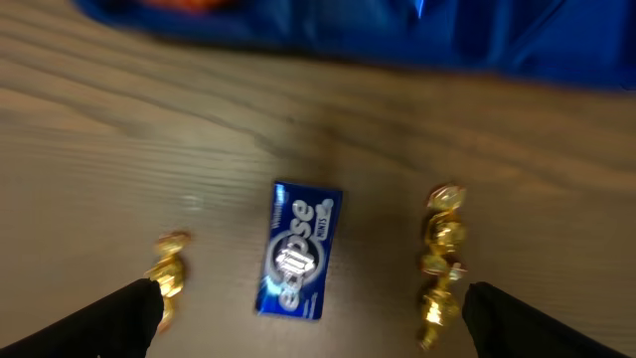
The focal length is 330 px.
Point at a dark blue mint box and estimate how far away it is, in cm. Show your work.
Position in the image: (305, 205)
Endpoints: (288, 315), (309, 186)
Span in the image = sqrt((309 - 288)**2 + (315 - 186)**2) = 131 px
True span ~ 7.1 cm
Depth = focal length * true span / span in the image = 330 * 7.1 / 131 = 17.9 cm
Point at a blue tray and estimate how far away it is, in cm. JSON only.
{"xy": [581, 44], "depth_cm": 18.5}
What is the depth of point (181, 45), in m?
0.19
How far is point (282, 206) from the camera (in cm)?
17.5
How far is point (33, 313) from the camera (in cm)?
19.8
